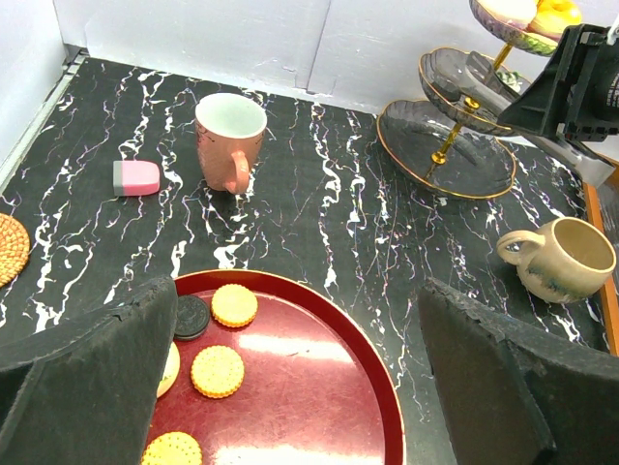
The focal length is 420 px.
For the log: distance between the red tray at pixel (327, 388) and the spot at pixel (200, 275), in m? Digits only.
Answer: 0.171
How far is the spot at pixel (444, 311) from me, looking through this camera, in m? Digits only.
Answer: 0.123
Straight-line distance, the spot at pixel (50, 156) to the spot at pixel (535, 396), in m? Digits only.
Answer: 0.579
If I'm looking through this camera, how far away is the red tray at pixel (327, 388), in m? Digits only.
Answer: 0.411
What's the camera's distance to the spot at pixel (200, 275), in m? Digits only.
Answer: 0.429
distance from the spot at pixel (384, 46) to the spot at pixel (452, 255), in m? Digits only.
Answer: 0.352
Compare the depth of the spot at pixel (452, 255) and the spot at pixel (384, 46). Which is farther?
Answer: spot at pixel (384, 46)
